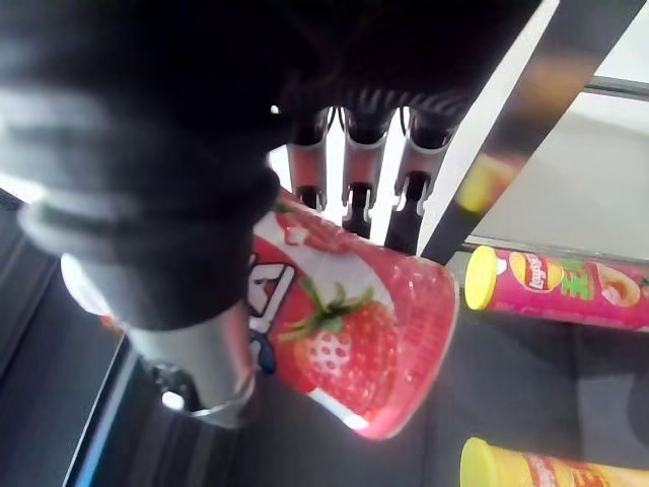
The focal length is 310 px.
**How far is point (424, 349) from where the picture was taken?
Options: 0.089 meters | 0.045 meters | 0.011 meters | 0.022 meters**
0.089 meters

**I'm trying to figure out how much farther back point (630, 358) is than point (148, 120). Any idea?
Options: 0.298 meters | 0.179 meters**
0.298 meters

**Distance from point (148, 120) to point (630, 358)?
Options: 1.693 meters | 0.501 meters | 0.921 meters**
0.501 meters

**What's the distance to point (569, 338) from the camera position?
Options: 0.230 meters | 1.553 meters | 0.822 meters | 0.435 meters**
0.435 meters

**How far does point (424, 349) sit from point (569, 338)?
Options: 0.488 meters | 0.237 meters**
0.488 meters

